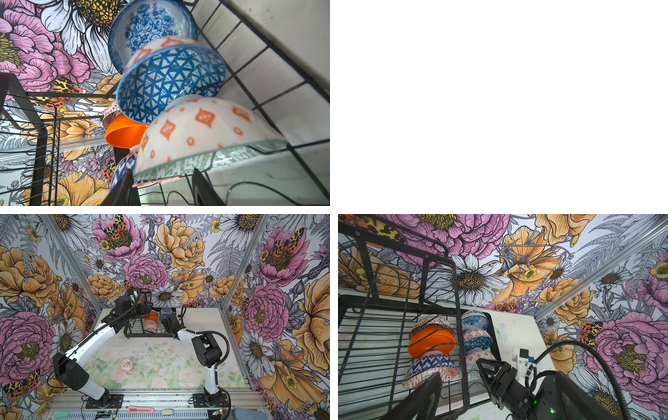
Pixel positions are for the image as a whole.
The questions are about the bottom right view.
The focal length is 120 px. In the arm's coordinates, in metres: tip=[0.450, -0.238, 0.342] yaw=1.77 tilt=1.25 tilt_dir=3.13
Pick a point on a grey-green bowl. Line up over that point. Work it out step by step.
Grey-green bowl: at (472, 357)
Spot straight below the gripper: (464, 395)
Gap right in the image: about 0.063 m
Gap up in the image: about 0.115 m
Image right, in the arm's axes = (cos(yaw), sin(yaw)) = (cos(1.77), sin(1.77)) = (-0.198, 0.980)
Image up, in the arm's axes = (-sin(yaw), cos(yaw)) = (-0.980, -0.198)
Move = gap right * image right + gap up * image up = 0.063 * (-0.198, 0.980) + 0.115 * (-0.980, -0.198) = (-0.125, 0.039) m
Target = tip + move = (0.450, -0.238) + (-0.125, 0.039) = (0.325, -0.199) m
Distance to move = sqrt((-0.125)^2 + 0.039^2) = 0.131 m
Lined up before the move (within 0.02 m)? 0.131 >= 0.02, so no
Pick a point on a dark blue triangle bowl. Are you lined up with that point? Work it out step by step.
Dark blue triangle bowl: at (477, 341)
Spot straight below the gripper: (464, 395)
Gap right in the image: about 0.066 m
Gap up in the image: about 0.154 m
Image right, in the arm's axes = (cos(yaw), sin(yaw)) = (cos(1.77), sin(1.77)) = (-0.198, 0.980)
Image up, in the arm's axes = (-sin(yaw), cos(yaw)) = (-0.980, -0.198)
Move = gap right * image right + gap up * image up = 0.066 * (-0.198, 0.980) + 0.154 * (-0.980, -0.198) = (-0.164, 0.034) m
Target = tip + move = (0.450, -0.238) + (-0.164, 0.034) = (0.286, -0.204) m
Distance to move = sqrt((-0.164)^2 + 0.034^2) = 0.167 m
Lined up (within 0.02 m)? 0.167 >= 0.02, so no
